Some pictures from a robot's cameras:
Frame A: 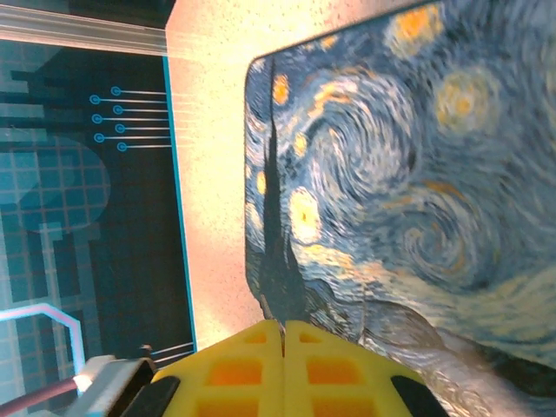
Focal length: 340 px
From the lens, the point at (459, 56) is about 77 mm away.
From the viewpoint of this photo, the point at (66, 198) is 630 mm away.
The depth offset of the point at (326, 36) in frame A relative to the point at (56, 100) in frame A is -502 mm.
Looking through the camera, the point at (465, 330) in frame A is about 83 mm away.
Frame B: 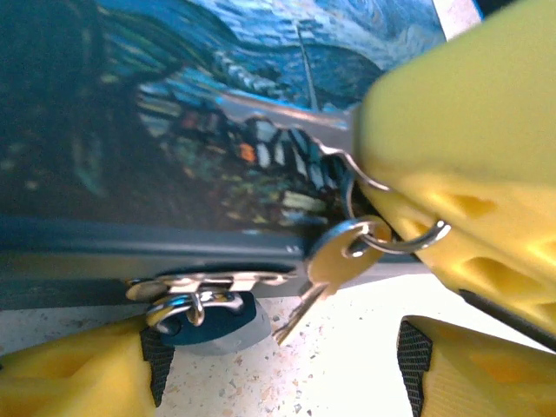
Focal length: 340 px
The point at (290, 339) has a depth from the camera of 127 mm.
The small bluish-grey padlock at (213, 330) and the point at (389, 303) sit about 113 mm from each other.
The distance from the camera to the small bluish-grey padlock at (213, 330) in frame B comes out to 80 mm.
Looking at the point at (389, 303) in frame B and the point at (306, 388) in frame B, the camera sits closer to the point at (306, 388) in frame B.
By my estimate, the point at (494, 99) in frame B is 36 mm from the camera.
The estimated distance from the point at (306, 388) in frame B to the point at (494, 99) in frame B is 119 mm.
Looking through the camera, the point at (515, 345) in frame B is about 70 mm away.
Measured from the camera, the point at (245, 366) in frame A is 72 mm away.
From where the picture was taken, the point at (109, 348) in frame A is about 665 mm away.
